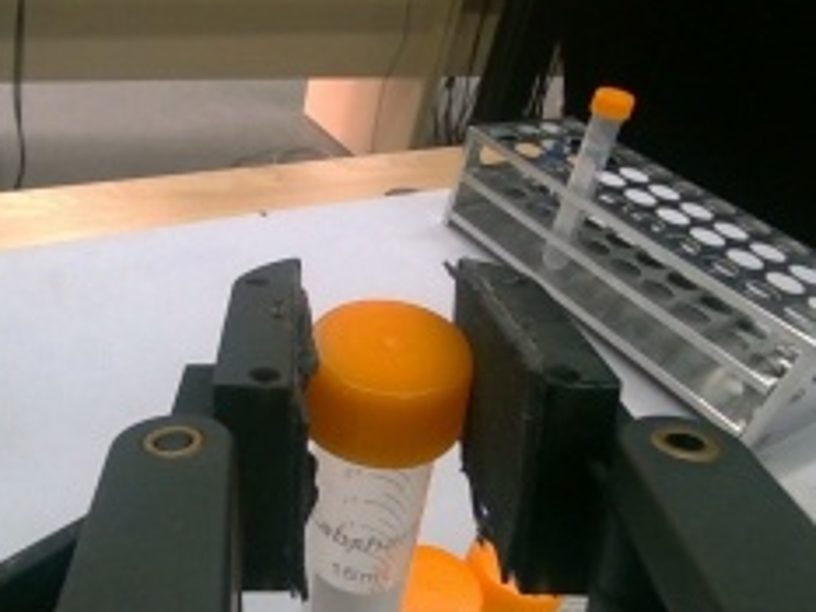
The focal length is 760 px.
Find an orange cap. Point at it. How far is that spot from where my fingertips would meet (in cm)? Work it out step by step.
Where the fingertips would meet: at (368, 327), depth ≈ 11.2 cm
Orange cap: at (390, 382), depth ≈ 9.4 cm
Ahead = object depth - fingertip depth = 9.4 - 11.2 = -1.8 cm
Right of the fingertips ≈ 0.1 cm
Down from the fingertips ≈ 0.7 cm
Total distance = √(ahead² + right² + down²) = √((-1.8)² + 0.1² + 0.7²) = 1.9 cm
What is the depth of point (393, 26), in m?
1.800
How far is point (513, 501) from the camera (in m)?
0.083
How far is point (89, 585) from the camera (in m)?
0.055
